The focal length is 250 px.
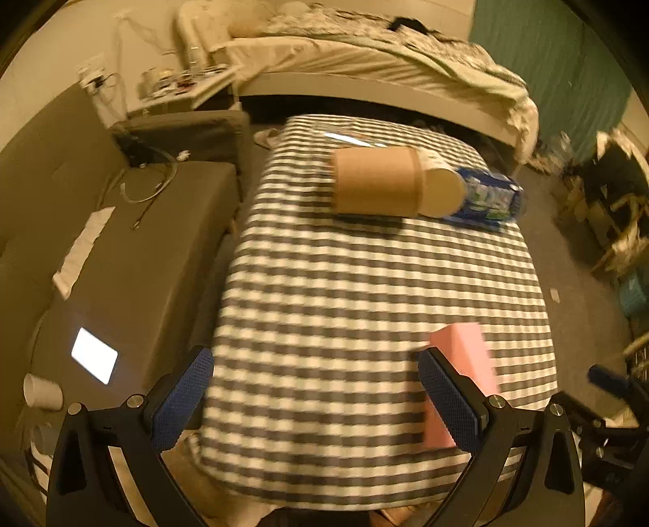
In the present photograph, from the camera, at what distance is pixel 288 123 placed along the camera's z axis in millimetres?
401

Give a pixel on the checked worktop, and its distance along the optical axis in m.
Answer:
(365, 284), 0.241 m

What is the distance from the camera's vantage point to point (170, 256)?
1.657 ft

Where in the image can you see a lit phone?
[94,361]

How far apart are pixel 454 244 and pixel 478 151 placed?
1589 millimetres

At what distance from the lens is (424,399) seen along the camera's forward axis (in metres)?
0.19

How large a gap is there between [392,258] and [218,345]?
193mm

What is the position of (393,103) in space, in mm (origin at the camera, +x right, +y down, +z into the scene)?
(425, -939, 1059)

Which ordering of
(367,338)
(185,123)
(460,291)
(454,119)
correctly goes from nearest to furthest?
1. (367,338)
2. (460,291)
3. (185,123)
4. (454,119)

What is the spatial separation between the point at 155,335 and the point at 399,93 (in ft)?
4.78

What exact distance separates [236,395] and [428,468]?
0.593ft

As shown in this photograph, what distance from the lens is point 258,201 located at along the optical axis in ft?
0.95

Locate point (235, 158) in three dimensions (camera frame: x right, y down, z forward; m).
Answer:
(-0.245, -0.367, 0.676)

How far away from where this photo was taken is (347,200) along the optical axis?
242mm

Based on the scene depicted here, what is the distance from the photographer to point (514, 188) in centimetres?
23.9

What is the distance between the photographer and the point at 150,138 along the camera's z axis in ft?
2.02

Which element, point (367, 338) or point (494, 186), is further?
point (494, 186)

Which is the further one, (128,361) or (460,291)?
(128,361)

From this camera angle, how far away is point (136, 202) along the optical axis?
58.4 cm
